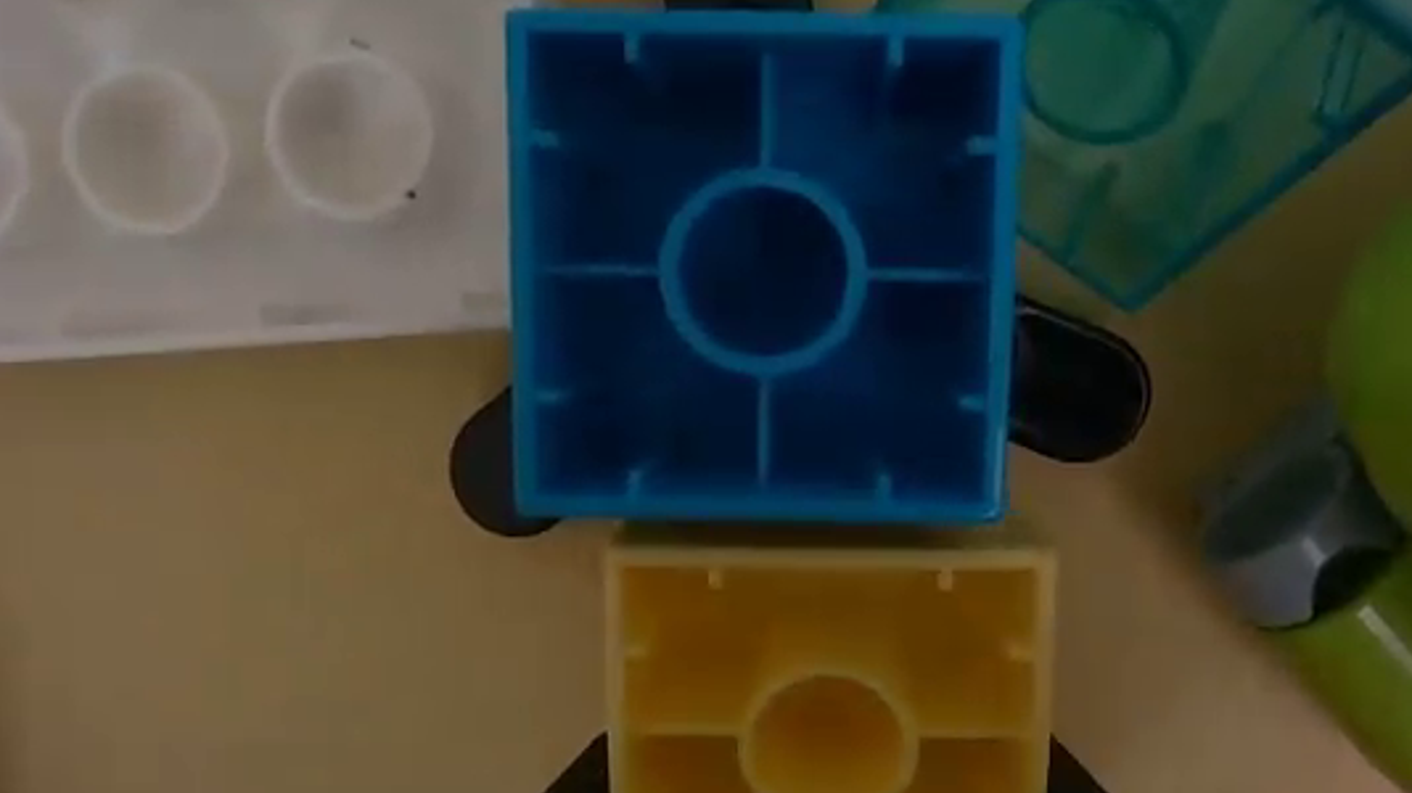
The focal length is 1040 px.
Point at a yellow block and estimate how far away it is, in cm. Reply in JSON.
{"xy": [828, 786], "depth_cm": 7.4}
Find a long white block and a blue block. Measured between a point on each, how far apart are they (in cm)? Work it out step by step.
Long white block: pixel (239, 128), depth ≈ 8.0 cm
Blue block: pixel (765, 265), depth ≈ 7.1 cm
Difference in the image plane ≈ 4.3 cm
Depth difference = 8.0 − 7.1 = 0.9 cm
Total distance = √(difference in the image plane² + depth difference²) = √(4.3² + 0.9²) = 4.4 cm
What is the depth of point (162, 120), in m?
0.079
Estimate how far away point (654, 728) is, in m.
0.074
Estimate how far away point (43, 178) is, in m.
0.081
